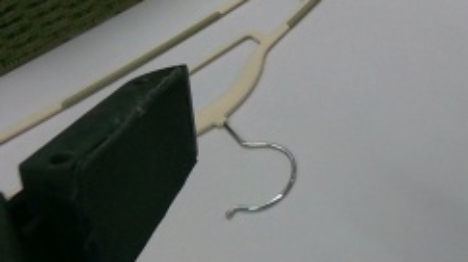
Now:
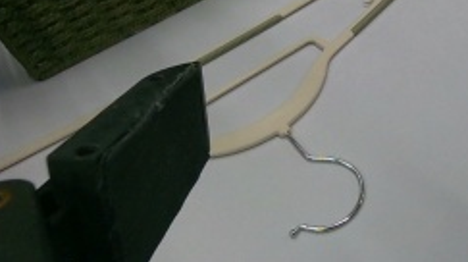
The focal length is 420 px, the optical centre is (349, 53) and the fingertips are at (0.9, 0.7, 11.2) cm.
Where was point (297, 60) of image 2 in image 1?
[235, 54]
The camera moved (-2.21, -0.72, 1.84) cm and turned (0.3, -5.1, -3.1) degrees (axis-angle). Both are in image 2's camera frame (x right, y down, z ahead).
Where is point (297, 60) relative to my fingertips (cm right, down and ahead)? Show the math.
Match in image 1: (235, 54)
Lens distortion: small
Corrected for the turn = (235, 54) rotated by (-0.3, 5.1, 3.1) degrees = (274, 51)
Disparity in x = 274 − 297 = -23 px
Pixels from centre = 274 − 349 = -75 px
Depth = (focal length × move right − pixels from centre × move ahead) ÷ disparity = (420 × (-2.21) − (-75) × 1.84) ÷ (-23) = (-928.2 − (-138)) ÷ (-23) = -790.2 ÷ (-23) = 34.4 cm
Right of the camera = (x − centre x) × depth ÷ focal length = (297 − 349) × 34.4 ÷ 420 = -4.3 cm
Down from the camera = (y − centre y) × depth ÷ focal length = (60 − 53) × 34.4 ÷ 420 = 0.6 cm
Offset = (right, down, depth) − fingertips = (-4.3, 0.6, 34.4) − (0.9, 0.7, 11.2) = (-5.2, -0.1, 23.2) cm
Is that point where the fingertips would close? no
